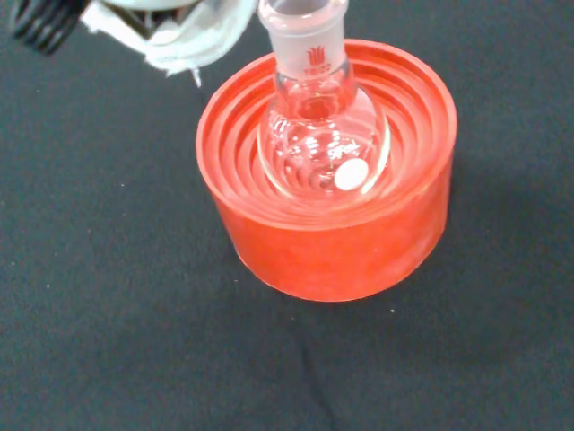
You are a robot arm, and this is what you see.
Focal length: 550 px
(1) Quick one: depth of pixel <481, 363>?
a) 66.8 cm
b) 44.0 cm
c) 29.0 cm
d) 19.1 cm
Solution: d
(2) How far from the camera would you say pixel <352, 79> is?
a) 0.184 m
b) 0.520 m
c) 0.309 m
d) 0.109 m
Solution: a
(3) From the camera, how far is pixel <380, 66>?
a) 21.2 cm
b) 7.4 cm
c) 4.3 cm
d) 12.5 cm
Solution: a
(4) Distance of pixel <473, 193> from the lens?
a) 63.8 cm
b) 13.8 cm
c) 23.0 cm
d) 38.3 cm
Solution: c
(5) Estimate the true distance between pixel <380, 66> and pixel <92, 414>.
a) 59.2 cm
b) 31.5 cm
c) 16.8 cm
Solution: c
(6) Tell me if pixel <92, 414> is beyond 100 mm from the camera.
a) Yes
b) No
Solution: a
